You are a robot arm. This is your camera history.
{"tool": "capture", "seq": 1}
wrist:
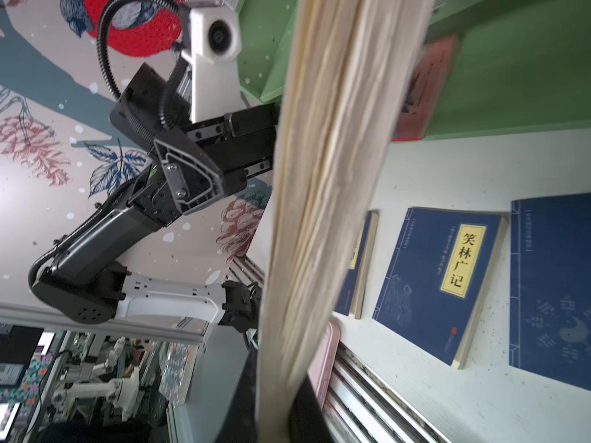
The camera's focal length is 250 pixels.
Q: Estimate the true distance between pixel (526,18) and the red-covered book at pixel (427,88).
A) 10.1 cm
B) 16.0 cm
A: A
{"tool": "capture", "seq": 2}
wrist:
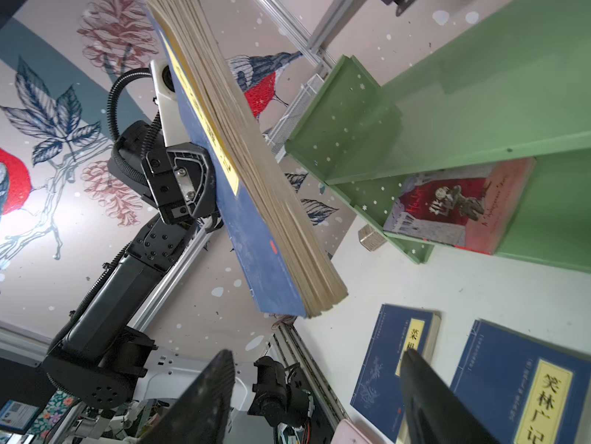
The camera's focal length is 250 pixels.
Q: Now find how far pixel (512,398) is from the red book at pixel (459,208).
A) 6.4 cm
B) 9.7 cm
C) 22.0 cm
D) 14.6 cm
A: C
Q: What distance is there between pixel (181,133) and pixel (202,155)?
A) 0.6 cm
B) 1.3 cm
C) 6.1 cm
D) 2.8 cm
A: C
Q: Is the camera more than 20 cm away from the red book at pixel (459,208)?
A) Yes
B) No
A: A
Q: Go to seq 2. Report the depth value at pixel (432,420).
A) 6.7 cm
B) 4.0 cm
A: A
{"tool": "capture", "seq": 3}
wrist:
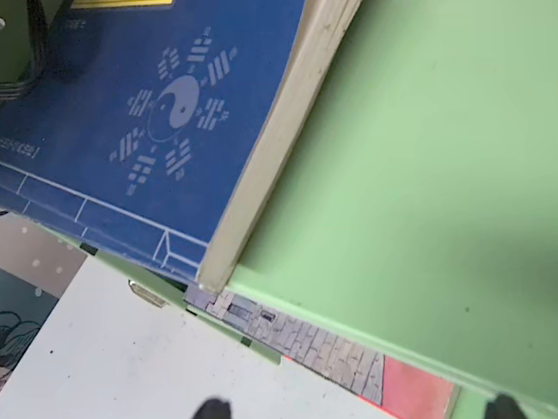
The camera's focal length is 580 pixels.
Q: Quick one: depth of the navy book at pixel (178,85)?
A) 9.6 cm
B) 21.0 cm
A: B
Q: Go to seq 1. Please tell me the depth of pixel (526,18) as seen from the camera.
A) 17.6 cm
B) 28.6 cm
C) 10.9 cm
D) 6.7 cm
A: B
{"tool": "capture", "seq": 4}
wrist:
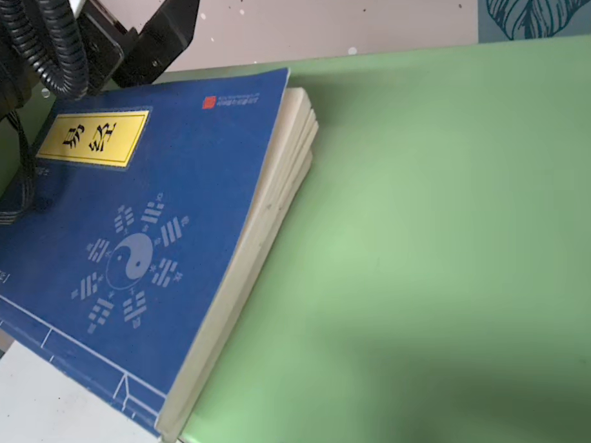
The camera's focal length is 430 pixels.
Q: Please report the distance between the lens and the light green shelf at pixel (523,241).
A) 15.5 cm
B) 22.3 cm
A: A
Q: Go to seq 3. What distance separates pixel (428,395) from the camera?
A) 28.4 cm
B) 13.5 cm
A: A
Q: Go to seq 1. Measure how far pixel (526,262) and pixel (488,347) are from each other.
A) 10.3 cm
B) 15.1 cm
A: A
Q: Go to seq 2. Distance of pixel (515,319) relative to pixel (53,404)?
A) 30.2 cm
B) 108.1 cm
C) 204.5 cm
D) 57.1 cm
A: B
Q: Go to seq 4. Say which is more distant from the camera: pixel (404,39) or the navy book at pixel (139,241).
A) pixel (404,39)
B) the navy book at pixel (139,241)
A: A
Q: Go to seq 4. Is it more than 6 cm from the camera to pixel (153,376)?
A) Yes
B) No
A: A
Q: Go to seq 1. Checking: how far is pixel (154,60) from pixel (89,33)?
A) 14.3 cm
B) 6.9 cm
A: A
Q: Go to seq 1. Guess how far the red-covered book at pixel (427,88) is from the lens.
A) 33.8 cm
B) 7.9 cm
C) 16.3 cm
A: A
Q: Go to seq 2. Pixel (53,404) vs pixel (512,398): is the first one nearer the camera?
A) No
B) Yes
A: A
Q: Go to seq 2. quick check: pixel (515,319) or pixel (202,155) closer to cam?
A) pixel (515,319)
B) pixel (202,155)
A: B
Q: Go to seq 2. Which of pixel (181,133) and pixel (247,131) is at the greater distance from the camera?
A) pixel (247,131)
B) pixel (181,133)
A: B
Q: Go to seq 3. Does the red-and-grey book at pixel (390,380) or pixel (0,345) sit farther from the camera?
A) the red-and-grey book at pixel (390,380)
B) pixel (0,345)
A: B
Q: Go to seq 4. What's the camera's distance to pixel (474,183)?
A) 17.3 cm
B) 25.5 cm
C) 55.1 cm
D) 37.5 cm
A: A
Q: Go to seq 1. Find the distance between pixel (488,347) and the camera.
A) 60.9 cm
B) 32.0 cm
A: B
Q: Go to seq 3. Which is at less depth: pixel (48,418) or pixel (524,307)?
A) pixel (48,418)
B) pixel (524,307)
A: B
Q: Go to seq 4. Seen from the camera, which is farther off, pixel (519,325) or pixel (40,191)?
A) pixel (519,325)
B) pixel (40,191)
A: B
